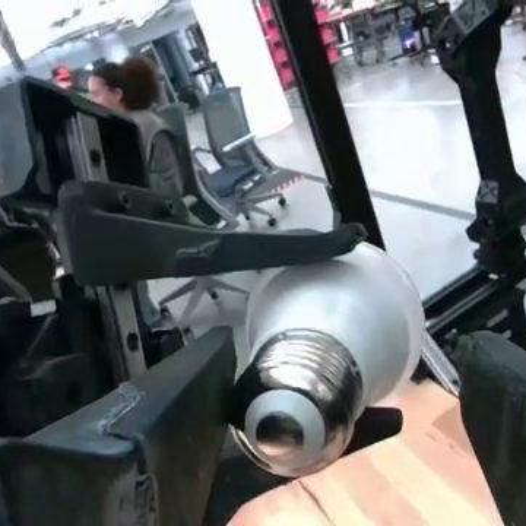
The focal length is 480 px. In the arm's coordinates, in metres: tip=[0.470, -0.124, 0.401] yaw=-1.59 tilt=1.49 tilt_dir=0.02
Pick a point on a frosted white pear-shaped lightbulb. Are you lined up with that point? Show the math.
Frosted white pear-shaped lightbulb: pixel (336, 320)
Where the gripper would land, going straight down: (349, 349)
Gap right in the image ≈ -0.001 m
Gap up in the image ≈ 0.006 m
Image right, in the arm's axes = (cos(yaw), sin(yaw)) = (cos(-1.59), sin(-1.59)) = (-0.019, -1.000)
Image up, in the arm's axes = (-sin(yaw), cos(yaw)) = (1.000, -0.019)
Move = gap right * image right + gap up * image up = -0.001 * (-0.019, -1.000) + 0.006 * (1.000, -0.019) = (0.006, 0.001) m
Goal = tip + move = (0.470, -0.124) + (0.006, 0.001) = (0.476, -0.123) m
Length of the move = sqrt(0.006^2 + 0.001^2) = 0.006 m
Lined up (within 0.02 m)? 0.006 < 0.02, so yes
